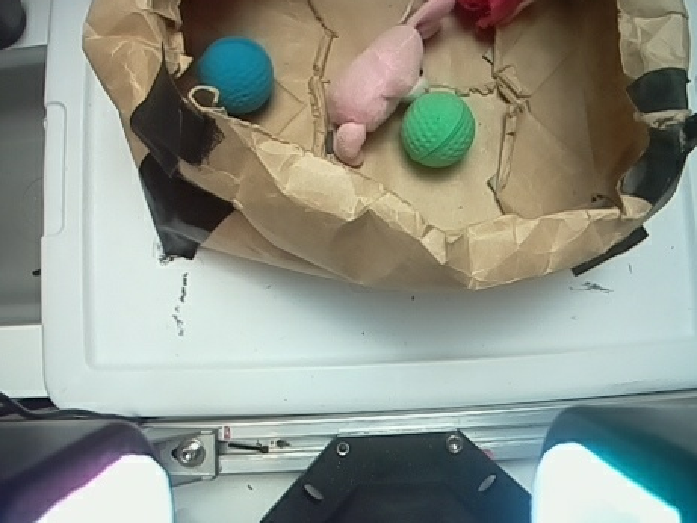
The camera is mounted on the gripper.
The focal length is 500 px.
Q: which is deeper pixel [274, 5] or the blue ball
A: Pixel [274, 5] is further.
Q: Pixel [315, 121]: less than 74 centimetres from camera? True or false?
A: True
